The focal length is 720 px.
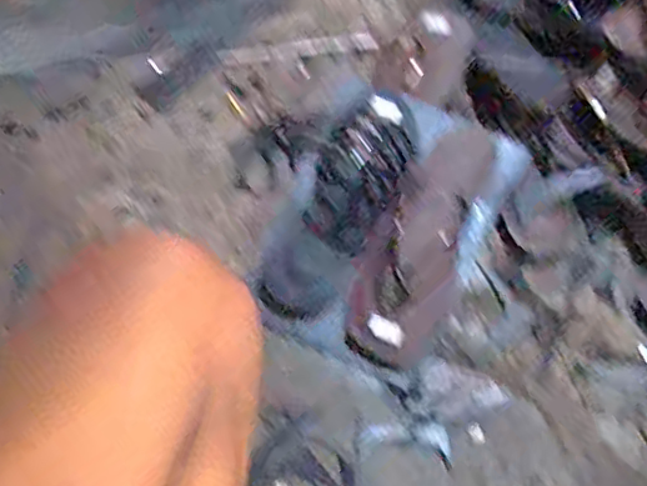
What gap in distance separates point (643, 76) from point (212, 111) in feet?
1.36

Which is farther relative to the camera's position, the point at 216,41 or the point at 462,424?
the point at 216,41

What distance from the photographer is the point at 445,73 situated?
0.70 m

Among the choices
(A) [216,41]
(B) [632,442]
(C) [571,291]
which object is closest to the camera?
(B) [632,442]

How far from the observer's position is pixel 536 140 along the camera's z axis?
69.1 cm

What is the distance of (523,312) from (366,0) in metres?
0.42

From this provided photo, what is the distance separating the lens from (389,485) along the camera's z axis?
56.1 cm

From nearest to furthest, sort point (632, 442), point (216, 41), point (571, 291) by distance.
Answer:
point (632, 442) → point (571, 291) → point (216, 41)

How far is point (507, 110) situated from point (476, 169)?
0.07 meters

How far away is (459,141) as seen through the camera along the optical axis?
68.0cm

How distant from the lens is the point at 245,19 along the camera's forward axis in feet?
2.55

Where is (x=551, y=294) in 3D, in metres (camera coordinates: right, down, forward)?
(0.209, 0.047, 0.655)

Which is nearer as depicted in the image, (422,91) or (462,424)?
(462,424)

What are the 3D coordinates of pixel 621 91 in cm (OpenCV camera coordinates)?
(28.4, -14.4, 68.4)

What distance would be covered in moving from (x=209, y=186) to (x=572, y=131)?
357 mm

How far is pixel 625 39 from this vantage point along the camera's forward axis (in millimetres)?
685

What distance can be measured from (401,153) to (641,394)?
0.29 meters

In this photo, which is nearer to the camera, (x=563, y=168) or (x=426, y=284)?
(x=426, y=284)

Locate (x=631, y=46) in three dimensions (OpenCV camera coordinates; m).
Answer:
(0.292, -0.186, 0.681)

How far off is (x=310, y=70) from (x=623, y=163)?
330 mm

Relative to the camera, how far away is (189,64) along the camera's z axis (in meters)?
0.77

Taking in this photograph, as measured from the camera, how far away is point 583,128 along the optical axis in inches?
27.28

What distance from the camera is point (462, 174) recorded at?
26.25 inches
